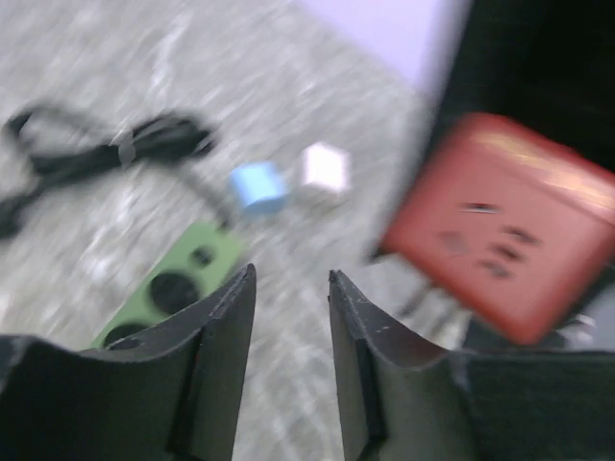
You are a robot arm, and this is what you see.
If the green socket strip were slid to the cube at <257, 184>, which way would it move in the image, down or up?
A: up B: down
A
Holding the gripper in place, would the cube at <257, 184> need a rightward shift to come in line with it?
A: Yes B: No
A
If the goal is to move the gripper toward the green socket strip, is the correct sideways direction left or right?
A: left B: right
A
